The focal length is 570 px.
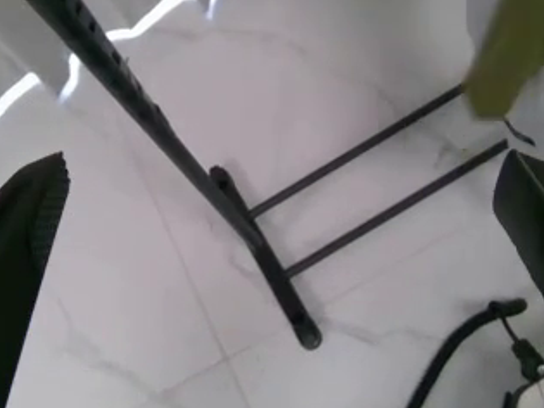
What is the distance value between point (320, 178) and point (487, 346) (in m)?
0.427

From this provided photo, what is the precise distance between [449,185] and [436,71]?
0.843 feet

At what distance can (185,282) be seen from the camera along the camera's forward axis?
1121 mm

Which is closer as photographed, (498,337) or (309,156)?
(498,337)

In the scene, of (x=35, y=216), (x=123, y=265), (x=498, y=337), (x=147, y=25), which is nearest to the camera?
(x=35, y=216)

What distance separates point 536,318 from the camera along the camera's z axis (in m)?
0.967

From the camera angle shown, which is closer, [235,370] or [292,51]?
[235,370]

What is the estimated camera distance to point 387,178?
1111mm

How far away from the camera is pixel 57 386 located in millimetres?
1095

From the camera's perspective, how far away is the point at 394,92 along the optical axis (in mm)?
1177

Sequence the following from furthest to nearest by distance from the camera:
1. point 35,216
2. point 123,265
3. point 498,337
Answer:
point 123,265 > point 498,337 > point 35,216

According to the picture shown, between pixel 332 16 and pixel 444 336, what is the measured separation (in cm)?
73.2

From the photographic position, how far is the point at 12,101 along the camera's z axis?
1.379m

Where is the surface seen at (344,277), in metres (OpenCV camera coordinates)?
(0.133, 0.136, 1.060)

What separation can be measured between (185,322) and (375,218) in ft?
1.364

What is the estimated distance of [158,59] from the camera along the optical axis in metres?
1.341

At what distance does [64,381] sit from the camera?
109.8 centimetres

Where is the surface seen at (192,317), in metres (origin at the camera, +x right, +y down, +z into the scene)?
(-0.155, 0.220, 1.092)

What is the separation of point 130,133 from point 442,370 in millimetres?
812

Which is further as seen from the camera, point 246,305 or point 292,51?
point 292,51

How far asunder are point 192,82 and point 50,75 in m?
0.347

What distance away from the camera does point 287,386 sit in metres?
1.008

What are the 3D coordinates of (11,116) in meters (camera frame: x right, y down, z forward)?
(-0.659, -0.220, 1.373)
